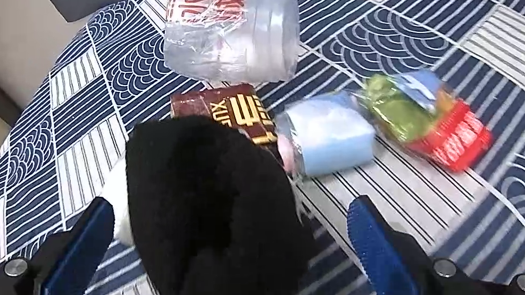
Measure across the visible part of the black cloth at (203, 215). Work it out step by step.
Real size: about 5.4 cm
Opposite edges: (133, 245), (289, 179)
Size in the image = sqrt((289 - 133)^2 + (245 - 179)^2) = 169 px
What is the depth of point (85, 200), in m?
0.218
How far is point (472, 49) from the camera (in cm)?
16.9
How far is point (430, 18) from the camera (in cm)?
19.8
